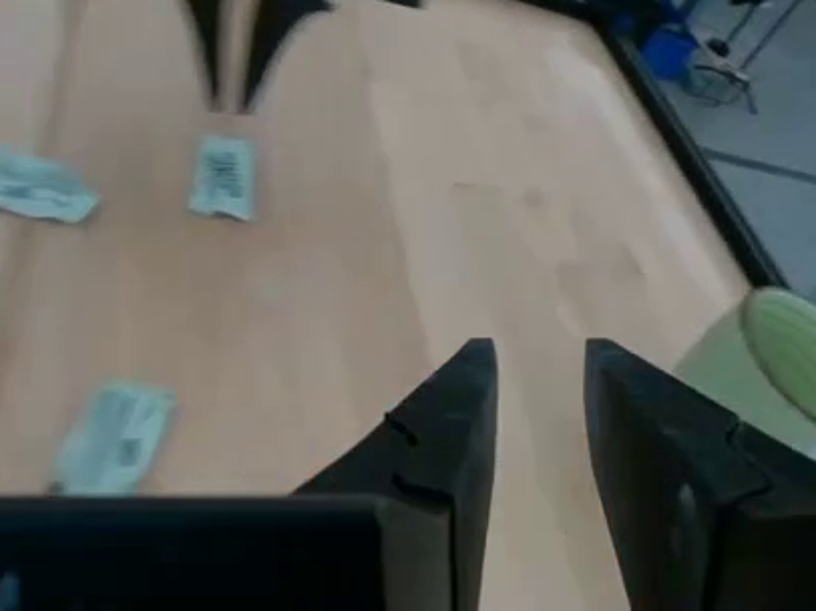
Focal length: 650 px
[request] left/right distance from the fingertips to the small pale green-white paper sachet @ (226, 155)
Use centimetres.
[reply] 15.5 cm left
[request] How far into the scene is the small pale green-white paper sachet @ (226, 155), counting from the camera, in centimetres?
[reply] 37.6 cm
